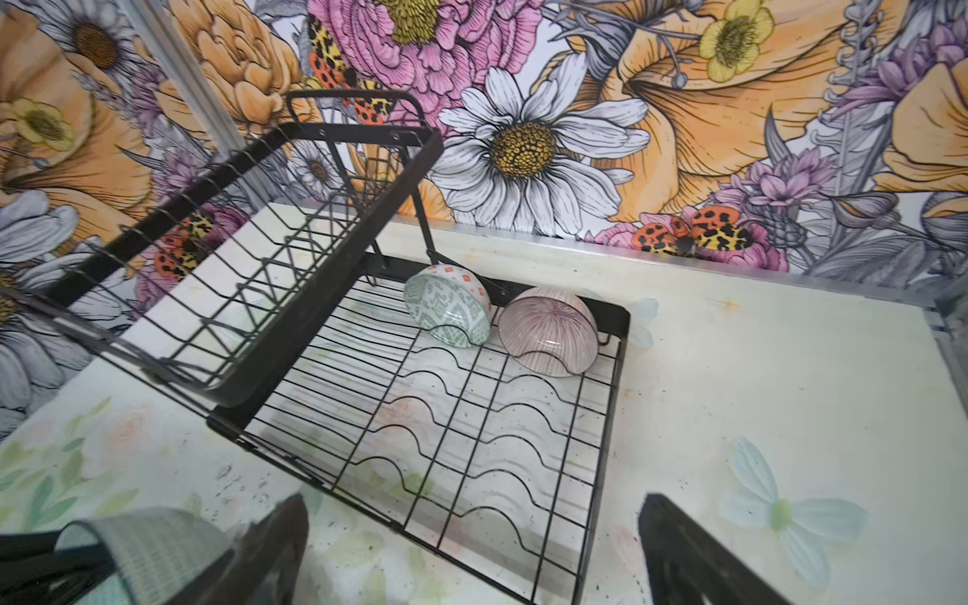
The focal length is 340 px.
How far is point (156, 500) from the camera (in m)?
0.400
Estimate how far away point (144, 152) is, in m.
0.607
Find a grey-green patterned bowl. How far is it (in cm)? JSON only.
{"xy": [445, 309], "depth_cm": 46.8}
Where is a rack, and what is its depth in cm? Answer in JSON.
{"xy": [459, 446], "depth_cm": 38.1}
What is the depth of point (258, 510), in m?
0.376
